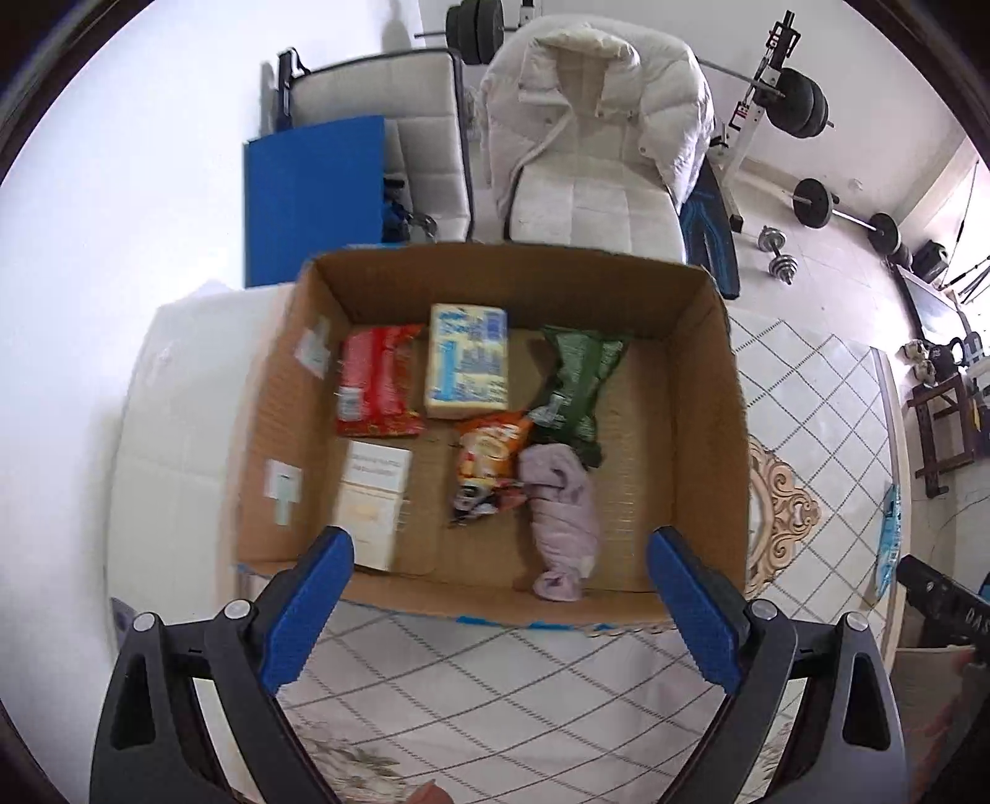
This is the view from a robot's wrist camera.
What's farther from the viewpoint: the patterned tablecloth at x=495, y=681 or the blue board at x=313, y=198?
blue board
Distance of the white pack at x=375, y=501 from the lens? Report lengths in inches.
12
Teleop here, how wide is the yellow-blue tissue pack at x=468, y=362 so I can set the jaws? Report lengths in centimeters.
6
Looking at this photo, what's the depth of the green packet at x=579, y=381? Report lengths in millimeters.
281
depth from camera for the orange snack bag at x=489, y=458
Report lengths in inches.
11
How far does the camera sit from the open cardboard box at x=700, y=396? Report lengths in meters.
0.28
